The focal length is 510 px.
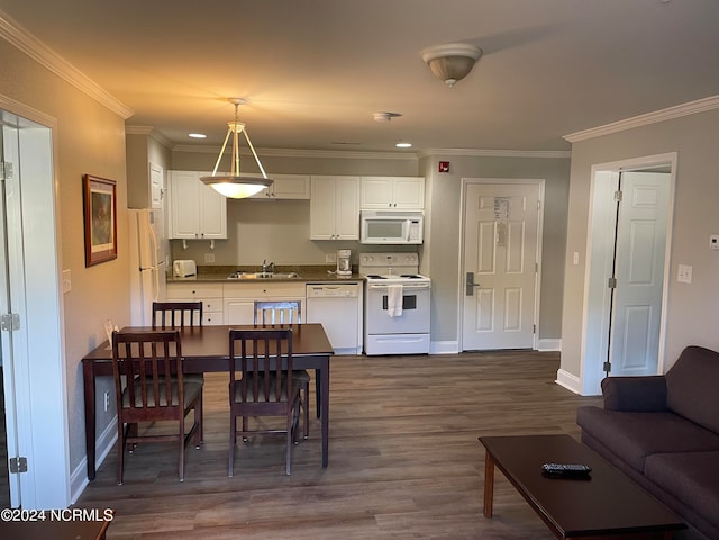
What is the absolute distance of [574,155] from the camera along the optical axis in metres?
4.97

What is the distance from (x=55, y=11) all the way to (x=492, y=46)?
6.31 feet

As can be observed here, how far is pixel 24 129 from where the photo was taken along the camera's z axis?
8.57 feet

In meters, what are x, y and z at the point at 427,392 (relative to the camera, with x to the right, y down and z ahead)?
(0.65, 1.17, 4.90)

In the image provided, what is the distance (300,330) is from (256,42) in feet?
7.20

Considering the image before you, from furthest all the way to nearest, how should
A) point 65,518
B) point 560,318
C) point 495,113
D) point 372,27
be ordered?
point 560,318, point 495,113, point 65,518, point 372,27

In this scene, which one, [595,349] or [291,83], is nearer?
[291,83]

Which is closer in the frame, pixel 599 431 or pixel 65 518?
pixel 65 518

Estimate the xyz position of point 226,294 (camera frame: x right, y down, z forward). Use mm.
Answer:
(-1509, 274, 5805)

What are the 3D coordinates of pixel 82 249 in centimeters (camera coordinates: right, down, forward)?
(-170, -13, 314)

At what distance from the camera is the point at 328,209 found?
6262 mm

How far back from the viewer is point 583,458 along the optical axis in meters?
2.64

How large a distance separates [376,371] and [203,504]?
2.83 metres

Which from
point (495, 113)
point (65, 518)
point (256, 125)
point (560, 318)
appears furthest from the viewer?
point (560, 318)

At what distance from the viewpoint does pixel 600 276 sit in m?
4.76

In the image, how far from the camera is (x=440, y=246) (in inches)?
243

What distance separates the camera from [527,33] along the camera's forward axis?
89.2 inches

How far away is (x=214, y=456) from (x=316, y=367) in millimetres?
970

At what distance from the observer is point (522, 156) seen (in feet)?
20.1

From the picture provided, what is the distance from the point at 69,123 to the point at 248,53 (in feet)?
3.92

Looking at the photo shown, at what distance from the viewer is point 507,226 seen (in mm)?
6230

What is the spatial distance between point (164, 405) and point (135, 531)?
2.34 ft

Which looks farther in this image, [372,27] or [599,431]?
[599,431]
